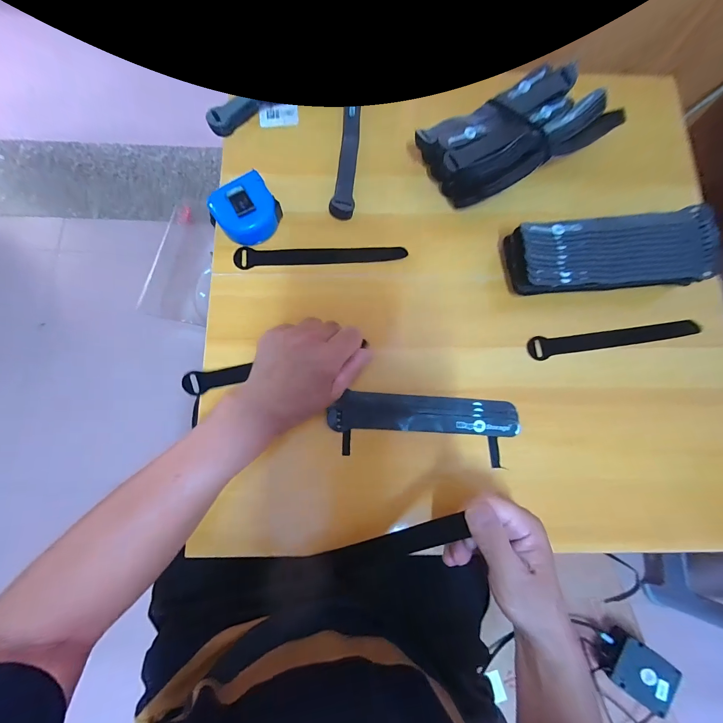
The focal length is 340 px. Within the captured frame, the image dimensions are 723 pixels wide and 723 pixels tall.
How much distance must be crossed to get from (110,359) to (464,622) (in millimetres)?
1381

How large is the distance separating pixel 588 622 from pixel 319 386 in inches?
25.42

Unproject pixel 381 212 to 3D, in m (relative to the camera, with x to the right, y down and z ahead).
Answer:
(0.025, -0.183, 0.414)

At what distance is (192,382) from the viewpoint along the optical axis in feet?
1.173

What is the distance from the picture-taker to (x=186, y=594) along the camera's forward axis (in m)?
0.405

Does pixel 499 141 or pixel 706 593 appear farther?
pixel 706 593

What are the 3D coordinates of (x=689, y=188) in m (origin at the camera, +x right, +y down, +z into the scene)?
(0.412, -0.217, 0.424)

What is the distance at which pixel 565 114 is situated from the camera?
0.397 metres

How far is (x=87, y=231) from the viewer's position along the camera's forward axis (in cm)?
98.9

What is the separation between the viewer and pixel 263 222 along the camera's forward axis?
1.253 ft

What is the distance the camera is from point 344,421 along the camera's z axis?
0.361 m

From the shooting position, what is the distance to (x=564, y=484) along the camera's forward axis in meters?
0.590

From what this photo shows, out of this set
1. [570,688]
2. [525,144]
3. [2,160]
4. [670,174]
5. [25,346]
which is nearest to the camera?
[570,688]

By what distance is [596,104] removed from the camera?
14.79 inches

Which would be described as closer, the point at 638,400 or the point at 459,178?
the point at 459,178

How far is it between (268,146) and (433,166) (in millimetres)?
207

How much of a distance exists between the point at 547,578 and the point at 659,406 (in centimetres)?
34.8

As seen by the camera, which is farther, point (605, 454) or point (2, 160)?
point (2, 160)

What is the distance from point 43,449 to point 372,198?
154.5 cm

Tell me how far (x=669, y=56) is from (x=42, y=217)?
4.677ft

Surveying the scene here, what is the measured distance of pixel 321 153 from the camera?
0.431 meters

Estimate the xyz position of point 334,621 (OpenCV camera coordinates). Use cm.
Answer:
(-3.3, 32.3, 42.0)

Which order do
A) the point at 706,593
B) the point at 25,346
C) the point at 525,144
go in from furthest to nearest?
the point at 25,346 > the point at 706,593 > the point at 525,144
